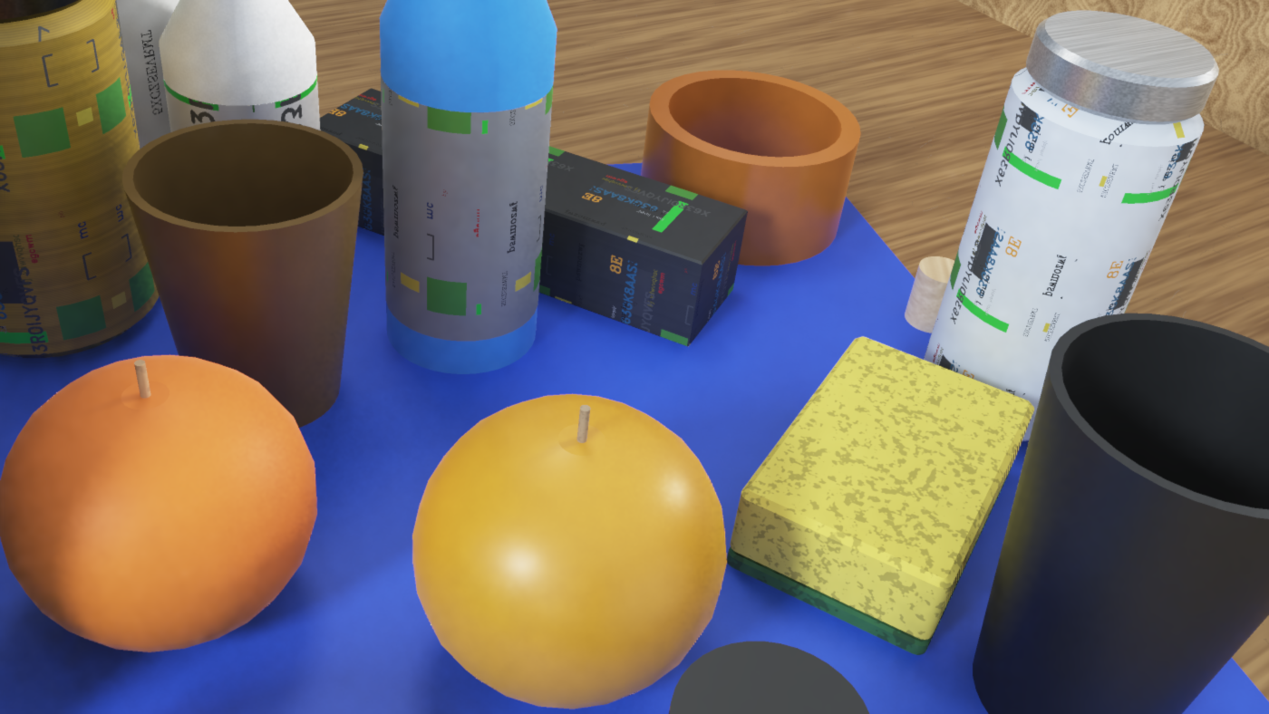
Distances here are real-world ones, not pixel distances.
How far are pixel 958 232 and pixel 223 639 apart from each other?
374mm

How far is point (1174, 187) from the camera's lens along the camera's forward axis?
0.377 meters

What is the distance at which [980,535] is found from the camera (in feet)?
1.298

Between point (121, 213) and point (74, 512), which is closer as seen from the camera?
point (74, 512)

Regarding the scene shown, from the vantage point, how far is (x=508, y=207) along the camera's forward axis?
0.398 metres

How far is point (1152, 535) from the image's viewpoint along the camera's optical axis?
265mm

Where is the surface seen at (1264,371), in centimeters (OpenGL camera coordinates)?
(16.1, -0.4, -30.5)

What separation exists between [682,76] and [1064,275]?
8.73 inches

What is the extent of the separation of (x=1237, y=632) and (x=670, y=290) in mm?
230

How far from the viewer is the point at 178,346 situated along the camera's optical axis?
383 mm

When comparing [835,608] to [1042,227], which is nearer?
[835,608]

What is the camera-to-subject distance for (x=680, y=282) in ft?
1.466

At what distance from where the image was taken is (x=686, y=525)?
293mm

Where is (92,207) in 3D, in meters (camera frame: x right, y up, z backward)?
(-0.177, 0.049, -0.390)

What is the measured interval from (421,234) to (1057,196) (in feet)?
0.674

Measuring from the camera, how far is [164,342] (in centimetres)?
43.0

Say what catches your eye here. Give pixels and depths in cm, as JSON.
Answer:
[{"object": "sponge", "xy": [880, 492], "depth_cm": 36.0}, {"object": "cup", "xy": [253, 274], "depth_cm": 35.0}]

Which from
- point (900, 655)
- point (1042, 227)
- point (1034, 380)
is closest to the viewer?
point (900, 655)
